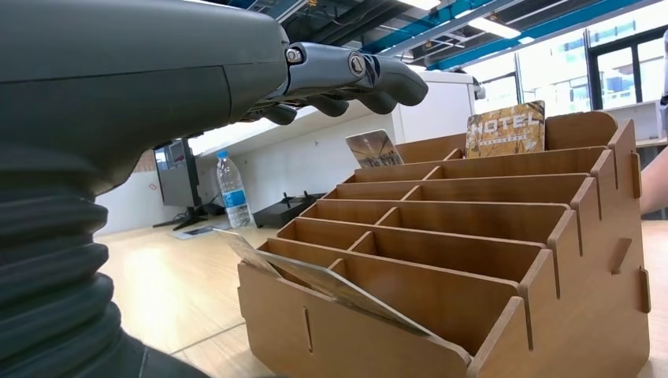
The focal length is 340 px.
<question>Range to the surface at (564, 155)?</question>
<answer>That's 0.162 m.</answer>
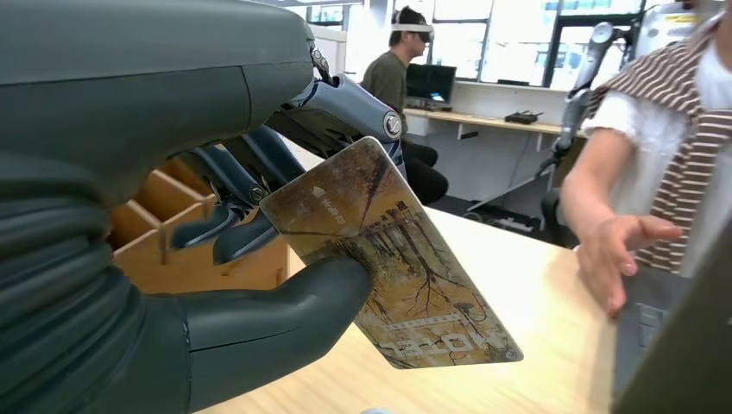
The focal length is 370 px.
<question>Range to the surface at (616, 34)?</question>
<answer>That's 1.551 m.</answer>
